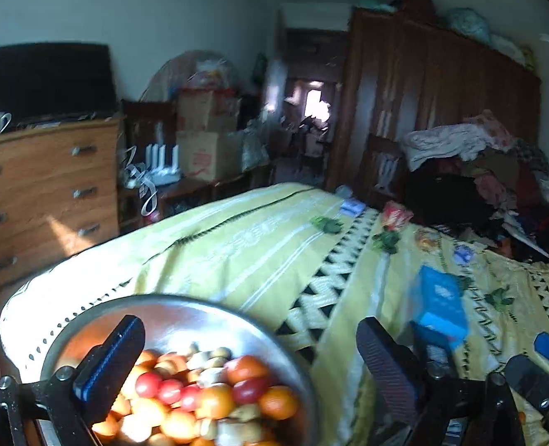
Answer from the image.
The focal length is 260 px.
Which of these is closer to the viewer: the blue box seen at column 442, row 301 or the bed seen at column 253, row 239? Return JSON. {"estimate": "blue box"}
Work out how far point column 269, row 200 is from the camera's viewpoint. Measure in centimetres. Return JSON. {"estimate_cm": 100.0}
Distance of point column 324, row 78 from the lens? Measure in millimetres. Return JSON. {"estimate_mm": 3126}
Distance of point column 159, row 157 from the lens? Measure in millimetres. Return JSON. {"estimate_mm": 1361}
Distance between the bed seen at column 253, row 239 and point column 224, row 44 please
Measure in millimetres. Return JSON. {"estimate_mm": 2087}
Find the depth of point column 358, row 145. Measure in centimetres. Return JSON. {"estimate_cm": 196.8}
